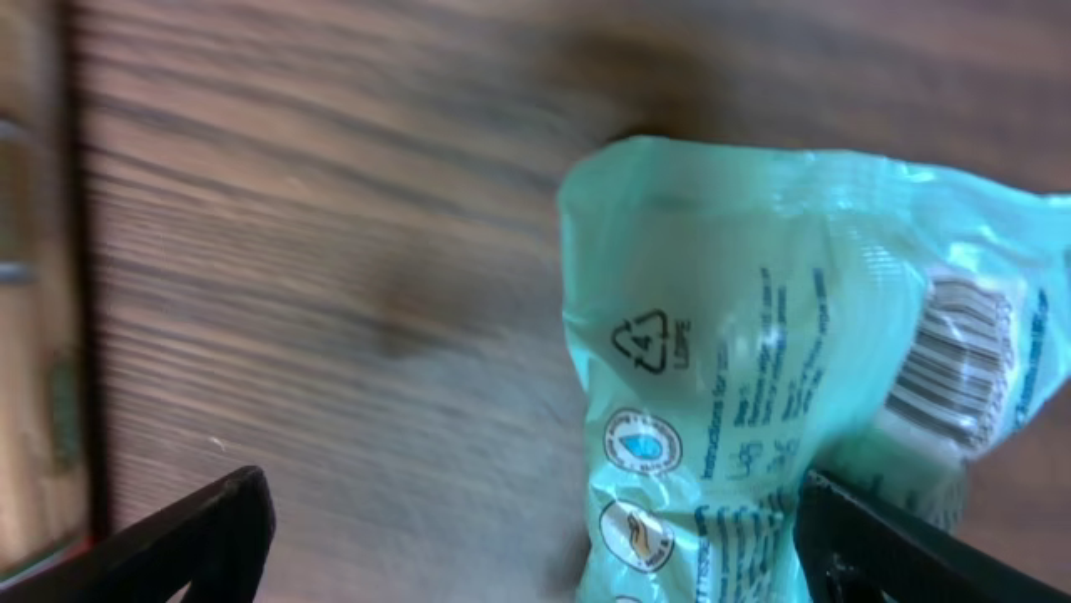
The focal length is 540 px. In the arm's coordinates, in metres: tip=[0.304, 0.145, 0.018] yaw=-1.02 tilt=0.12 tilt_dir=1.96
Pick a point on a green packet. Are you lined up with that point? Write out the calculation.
Green packet: at (820, 304)
Where the gripper would land: (544, 414)
Error right in the picture ~ 0.045 m
Error up in the picture ~ 0.035 m
Picture right, in the arm's axes = (cos(yaw), sin(yaw)) = (cos(-1.02), sin(-1.02)) = (0.523, -0.852)
Picture up, in the arm's axes = (-sin(yaw), cos(yaw)) = (0.852, 0.523)
Move = error right * picture right + error up * picture up = 0.045 * (0.523, -0.852) + 0.035 * (0.852, 0.523) = (0.053, -0.020) m
Goal = tip + move = (0.304, 0.145) + (0.053, -0.020) = (0.357, 0.125) m
Distance to move = sqrt(0.053**2 + (-0.020)**2) = 0.057 m
Lined up (within 0.02 m)? 0.057 >= 0.02, so no
